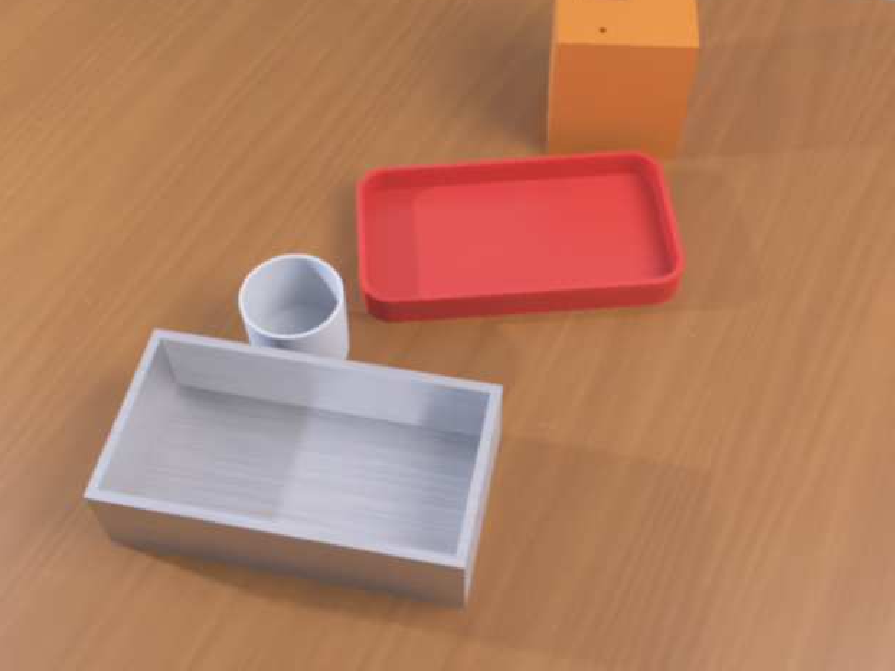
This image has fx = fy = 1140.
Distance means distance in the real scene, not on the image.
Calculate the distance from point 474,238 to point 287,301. 10.0 cm
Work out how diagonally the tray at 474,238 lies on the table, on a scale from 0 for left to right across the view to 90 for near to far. 4 degrees
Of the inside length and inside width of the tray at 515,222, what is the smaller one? 8.0 cm
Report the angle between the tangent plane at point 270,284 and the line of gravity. 1 degree
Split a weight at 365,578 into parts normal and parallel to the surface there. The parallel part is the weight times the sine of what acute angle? 90 degrees
